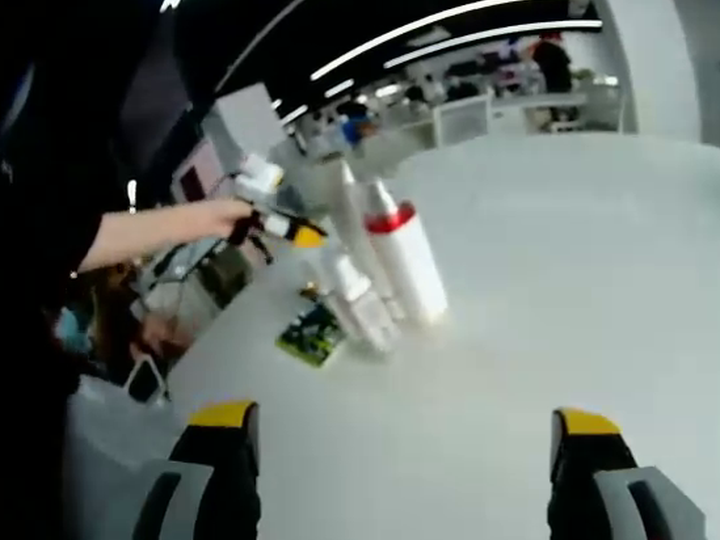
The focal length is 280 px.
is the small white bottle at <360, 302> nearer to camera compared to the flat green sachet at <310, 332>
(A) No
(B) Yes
(B)
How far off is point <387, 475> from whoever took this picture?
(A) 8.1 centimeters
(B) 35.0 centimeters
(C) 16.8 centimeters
(C)
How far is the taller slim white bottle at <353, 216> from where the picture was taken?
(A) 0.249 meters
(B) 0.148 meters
(A)
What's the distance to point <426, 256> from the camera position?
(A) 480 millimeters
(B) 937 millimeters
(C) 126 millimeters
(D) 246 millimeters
(D)
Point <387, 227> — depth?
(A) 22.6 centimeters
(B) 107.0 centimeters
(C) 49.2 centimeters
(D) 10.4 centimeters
(A)
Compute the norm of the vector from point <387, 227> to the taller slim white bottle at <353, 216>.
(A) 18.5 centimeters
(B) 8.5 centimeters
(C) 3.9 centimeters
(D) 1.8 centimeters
(C)
